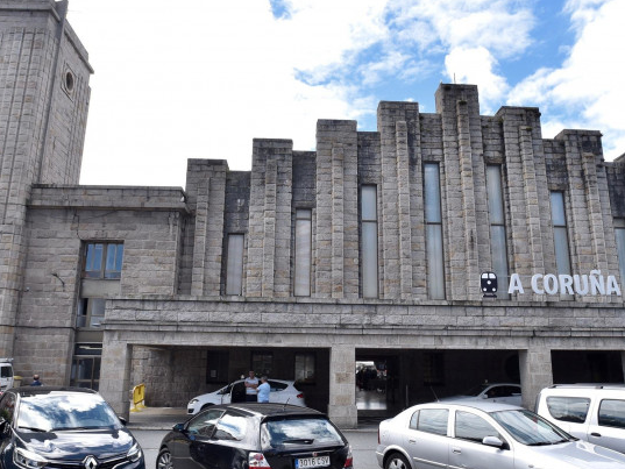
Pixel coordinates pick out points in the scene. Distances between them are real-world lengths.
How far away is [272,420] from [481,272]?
63.1 feet

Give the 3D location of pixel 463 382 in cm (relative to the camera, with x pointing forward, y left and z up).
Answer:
(2425, -722, -702)

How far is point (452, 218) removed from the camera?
25280 millimetres

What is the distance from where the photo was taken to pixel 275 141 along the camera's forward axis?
86.0ft

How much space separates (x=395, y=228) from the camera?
25.2m

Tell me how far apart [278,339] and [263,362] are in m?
7.89

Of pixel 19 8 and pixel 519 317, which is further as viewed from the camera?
pixel 19 8

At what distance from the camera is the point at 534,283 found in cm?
2167

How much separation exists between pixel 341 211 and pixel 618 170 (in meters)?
15.5

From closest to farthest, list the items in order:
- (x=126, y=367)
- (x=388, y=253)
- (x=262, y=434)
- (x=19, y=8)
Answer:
(x=262, y=434) → (x=126, y=367) → (x=388, y=253) → (x=19, y=8)

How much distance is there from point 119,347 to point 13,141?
16.9 meters

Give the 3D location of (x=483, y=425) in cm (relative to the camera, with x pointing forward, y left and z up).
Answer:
(825, -277, -309)

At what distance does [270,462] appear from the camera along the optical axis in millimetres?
7158

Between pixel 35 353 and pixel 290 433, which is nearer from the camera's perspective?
pixel 290 433

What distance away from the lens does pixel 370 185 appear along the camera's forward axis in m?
26.2

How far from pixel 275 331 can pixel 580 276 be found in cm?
1350

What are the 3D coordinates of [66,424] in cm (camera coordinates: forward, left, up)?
(804, 379, -293)

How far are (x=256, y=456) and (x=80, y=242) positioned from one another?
22.9 m

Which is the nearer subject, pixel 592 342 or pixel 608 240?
pixel 592 342

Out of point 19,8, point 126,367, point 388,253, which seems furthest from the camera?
point 19,8

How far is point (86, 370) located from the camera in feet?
87.1

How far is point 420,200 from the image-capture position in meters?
25.6

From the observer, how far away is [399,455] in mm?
9394
